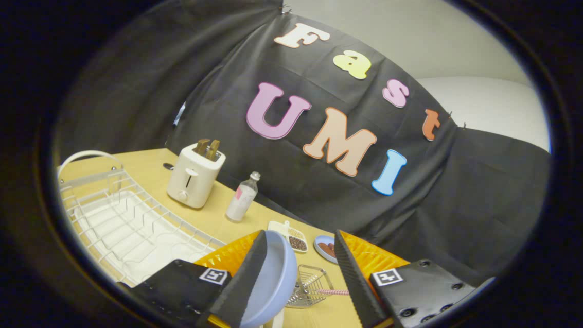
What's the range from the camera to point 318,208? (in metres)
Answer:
0.928
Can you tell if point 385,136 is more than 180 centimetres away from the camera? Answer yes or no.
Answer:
no
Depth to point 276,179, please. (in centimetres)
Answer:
92.3
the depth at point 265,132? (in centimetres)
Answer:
91.3
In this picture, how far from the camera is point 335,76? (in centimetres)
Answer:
92.4
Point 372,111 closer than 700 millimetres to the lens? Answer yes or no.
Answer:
no
